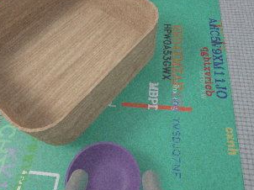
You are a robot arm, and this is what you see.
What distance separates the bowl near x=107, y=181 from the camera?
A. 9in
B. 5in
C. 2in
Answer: A
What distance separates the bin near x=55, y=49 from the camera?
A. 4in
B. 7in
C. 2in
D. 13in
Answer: D
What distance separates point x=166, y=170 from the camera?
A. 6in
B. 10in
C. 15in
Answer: B
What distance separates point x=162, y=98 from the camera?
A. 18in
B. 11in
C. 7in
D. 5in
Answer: B
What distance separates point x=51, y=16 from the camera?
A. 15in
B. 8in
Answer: A
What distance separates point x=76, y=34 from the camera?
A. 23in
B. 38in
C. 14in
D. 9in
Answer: C
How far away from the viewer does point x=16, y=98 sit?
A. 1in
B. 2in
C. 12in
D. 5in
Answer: C
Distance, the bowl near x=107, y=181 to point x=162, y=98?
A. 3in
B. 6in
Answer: B
